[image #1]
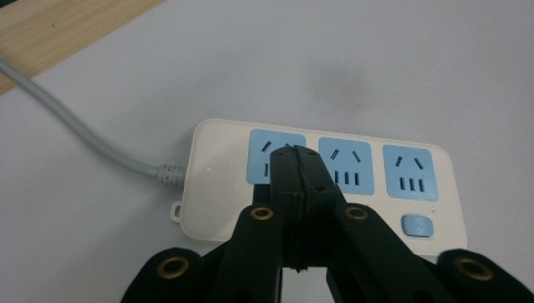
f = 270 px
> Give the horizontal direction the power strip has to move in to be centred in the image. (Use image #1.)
Left
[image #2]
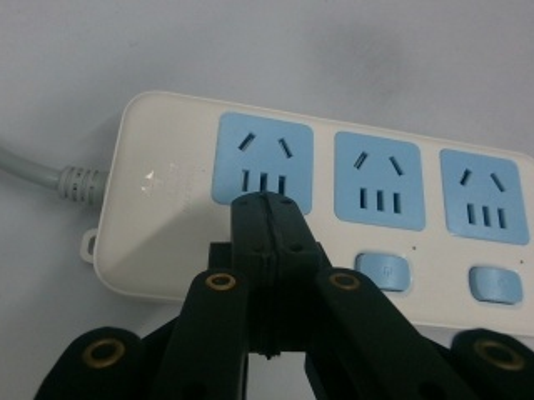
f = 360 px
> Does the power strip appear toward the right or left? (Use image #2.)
Right
